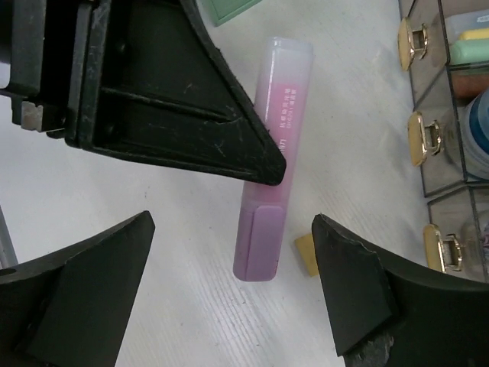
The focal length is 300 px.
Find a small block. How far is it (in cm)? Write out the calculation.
Location: (304, 244)
Endpoints: (302, 237), (317, 274)
Span in pixels = sqrt((317 - 302)**2 + (274 - 237)**2) = 40 px
Physical span ~ 3.0 cm
Depth = focal length * physical span / span in pixels = 300 * 3.0 / 40 = 22.5 cm
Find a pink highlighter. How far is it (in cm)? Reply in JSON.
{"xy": [283, 88], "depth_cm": 13.1}
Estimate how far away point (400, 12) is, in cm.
27.5
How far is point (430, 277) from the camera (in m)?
0.074
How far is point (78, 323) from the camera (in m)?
0.085
